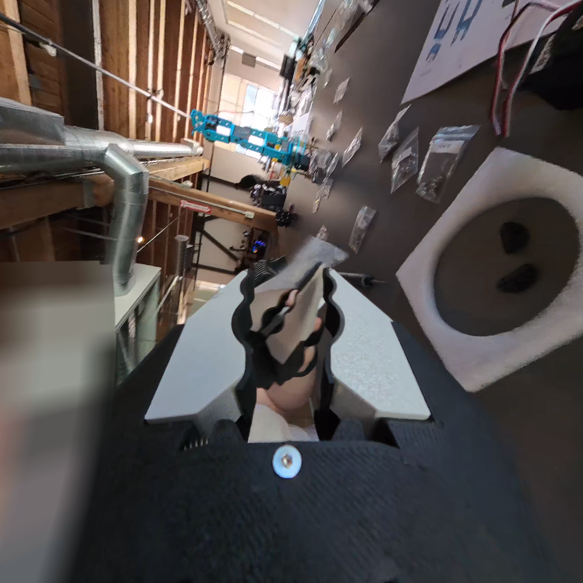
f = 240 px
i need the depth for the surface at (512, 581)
Around 3.7 cm.
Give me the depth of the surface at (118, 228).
Around 303.6 cm.
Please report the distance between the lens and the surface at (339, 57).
Around 64.8 cm.
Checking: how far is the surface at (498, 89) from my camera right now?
Around 17.7 cm.
